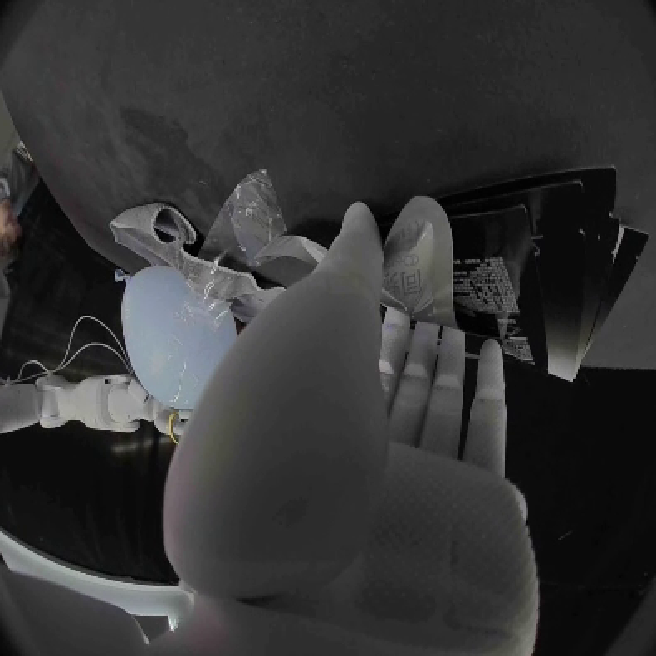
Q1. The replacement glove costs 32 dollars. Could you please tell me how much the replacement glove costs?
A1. The replacement glove costs 32 dollars.

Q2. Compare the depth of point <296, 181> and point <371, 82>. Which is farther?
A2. point <296, 181>

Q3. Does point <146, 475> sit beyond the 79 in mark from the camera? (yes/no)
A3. no

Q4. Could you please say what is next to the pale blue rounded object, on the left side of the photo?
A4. A pale robotic arm or hand is next to the pale blue rounded object.

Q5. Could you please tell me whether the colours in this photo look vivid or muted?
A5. Muted, mostly grey

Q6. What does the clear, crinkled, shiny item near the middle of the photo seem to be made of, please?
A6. Clear plastic film

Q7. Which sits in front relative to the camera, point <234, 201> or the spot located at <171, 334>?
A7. point <234, 201>

